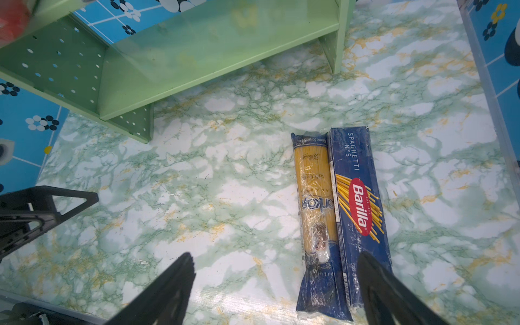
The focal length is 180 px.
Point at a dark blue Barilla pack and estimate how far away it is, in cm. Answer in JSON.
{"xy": [360, 218], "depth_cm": 28.1}
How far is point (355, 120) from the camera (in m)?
0.377
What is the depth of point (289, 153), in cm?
38.2
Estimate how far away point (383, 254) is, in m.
0.266
